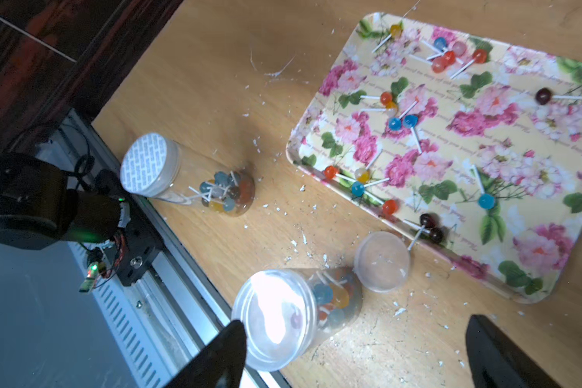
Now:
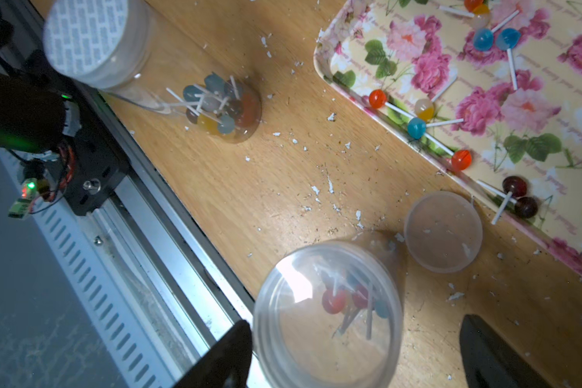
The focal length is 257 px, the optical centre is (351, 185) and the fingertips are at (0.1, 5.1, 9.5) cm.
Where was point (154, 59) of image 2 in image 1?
[181, 172]
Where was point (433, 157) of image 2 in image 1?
[371, 207]
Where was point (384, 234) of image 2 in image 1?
[343, 269]
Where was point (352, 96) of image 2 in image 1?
[313, 172]
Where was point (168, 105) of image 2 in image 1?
[189, 198]
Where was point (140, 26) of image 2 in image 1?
[173, 157]
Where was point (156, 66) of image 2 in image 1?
[181, 176]
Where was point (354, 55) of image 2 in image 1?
[315, 144]
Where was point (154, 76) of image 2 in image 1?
[180, 182]
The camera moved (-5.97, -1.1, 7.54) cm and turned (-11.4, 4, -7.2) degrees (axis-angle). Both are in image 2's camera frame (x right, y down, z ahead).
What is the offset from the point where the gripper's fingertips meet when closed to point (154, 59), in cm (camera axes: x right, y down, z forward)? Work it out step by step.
Same point in image 1: (181, 172)
Lens distortion: small, but non-square pixels can throw off triangulation
Depth ≈ 14.3 cm
Right of the camera ≈ -11.0 cm
Down from the camera ≈ -6.5 cm
From the fingertips = (right, down, depth) − fingertips = (-11.0, -6.5, 14.3) − (0.1, 5.1, 9.5) = (-11.1, -11.6, 4.8) cm
Between the fingers? no
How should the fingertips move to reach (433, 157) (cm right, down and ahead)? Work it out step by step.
Same point in image 1: (371, 207)
Lens distortion: small
With the camera's turn undone = (371, 207) rotated by (11.4, -4, 7.2) degrees = (353, 157)
Shift in x = 353 − 433 = -80 px
Pixels from centre = 353 − 351 = 2 px
Depth = (focal length × move right − pixels from centre × move ahead) / shift = (257 × (-5.97) − 2 × 7.54) / (-80) = (-1534.29 − 15.08) / (-80) = -1549.37 / (-80) = 19.4 cm
Right of the camera = (x − centre x) × depth / focal length = (433 − 351) × 19.4 / 257 = 6.2 cm
Down from the camera = (y − centre y) × depth / focal length = (157 − 185) × 19.4 / 257 = -2.1 cm
From the fingertips = (right, down, depth) − fingertips = (6.2, -2.1, 19.4) − (0.1, 5.1, 9.5) = (6.1, -7.2, 9.9) cm
Between the fingers? no
